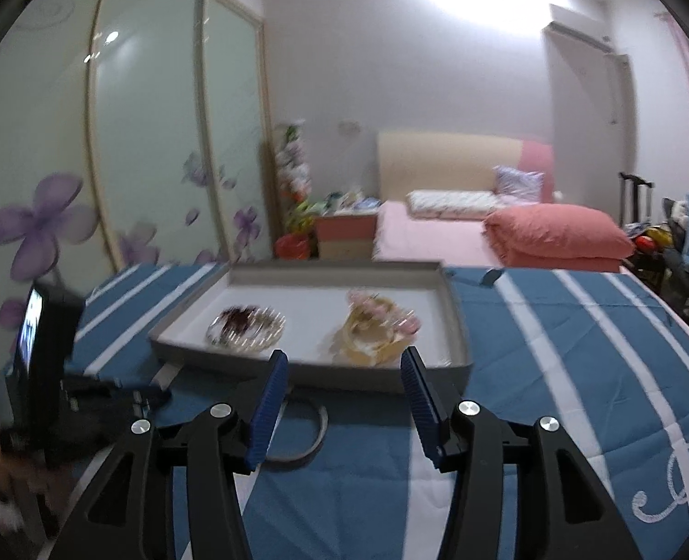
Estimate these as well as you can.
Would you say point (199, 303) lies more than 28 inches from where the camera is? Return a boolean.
False
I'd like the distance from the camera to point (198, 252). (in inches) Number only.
55.4
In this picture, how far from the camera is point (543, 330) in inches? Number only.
10.4
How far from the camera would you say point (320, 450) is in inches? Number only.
6.9
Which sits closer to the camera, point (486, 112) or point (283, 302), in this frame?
point (283, 302)
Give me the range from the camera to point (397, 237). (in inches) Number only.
58.3
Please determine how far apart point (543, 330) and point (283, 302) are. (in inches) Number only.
13.0
